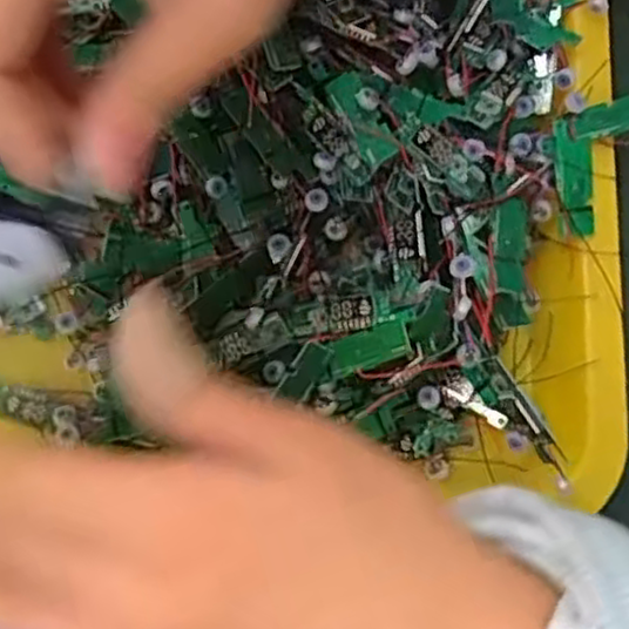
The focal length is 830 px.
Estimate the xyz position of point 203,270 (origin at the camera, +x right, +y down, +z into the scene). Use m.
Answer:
(-0.040, -0.016, 0.297)

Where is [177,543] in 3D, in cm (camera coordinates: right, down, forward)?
(-2.8, 4.6, 17.1)

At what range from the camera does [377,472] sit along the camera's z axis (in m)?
0.195

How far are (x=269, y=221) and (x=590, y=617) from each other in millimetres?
167

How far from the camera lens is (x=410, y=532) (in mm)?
194

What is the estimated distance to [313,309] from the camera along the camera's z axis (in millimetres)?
292

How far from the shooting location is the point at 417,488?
201 mm

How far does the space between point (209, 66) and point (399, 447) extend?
17.0 cm

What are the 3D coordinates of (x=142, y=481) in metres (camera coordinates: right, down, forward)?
(-0.036, 0.034, 0.173)

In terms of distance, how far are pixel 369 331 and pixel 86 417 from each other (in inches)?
4.18

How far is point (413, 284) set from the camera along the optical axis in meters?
0.288

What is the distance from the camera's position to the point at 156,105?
183mm

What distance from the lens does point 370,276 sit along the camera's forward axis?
30.5 centimetres

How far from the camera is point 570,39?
1.011 feet

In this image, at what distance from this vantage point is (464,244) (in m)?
0.286
